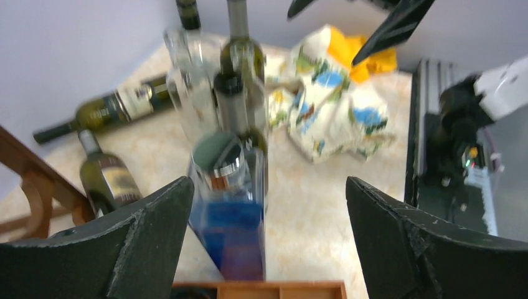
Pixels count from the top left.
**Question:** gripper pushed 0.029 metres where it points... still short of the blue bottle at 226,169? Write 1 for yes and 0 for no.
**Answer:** 0

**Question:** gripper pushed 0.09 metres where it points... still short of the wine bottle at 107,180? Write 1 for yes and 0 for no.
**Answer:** 1

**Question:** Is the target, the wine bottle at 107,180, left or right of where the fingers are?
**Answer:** left

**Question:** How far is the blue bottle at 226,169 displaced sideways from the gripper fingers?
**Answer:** left 0.027 metres

